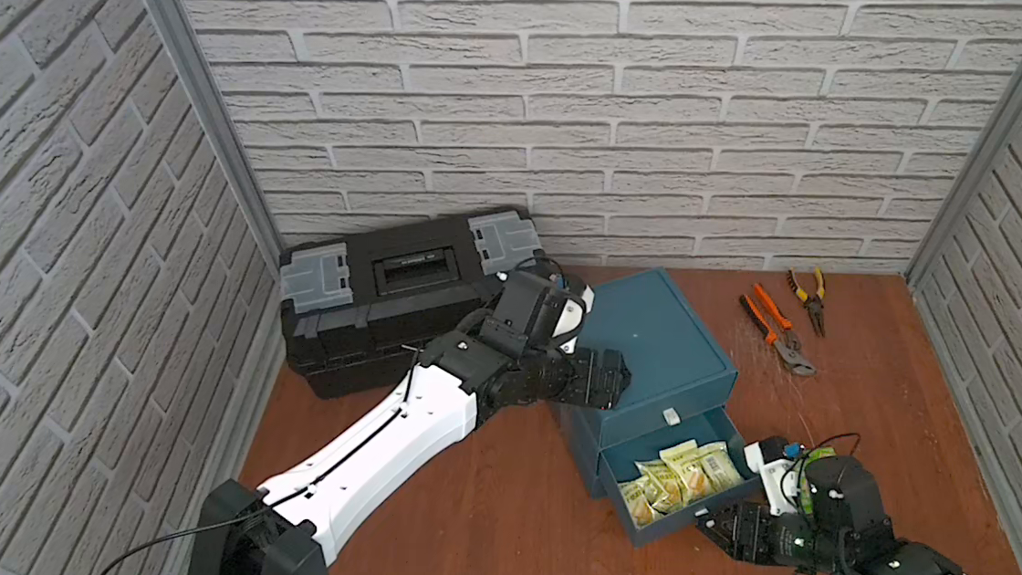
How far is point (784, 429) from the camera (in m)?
1.024
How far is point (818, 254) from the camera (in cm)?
124.3
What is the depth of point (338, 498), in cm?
46.7
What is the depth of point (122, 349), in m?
0.816
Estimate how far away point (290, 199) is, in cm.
114.7
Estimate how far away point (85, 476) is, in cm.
75.7
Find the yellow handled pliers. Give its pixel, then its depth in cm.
(816, 303), 118.5 cm
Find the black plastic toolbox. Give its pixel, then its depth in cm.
(355, 312), 93.8 cm
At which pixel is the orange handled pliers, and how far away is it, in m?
(778, 330), 1.145 m
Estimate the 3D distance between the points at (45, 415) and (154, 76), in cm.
47.2
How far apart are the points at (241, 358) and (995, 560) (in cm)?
120.0
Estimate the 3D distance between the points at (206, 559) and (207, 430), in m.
0.652
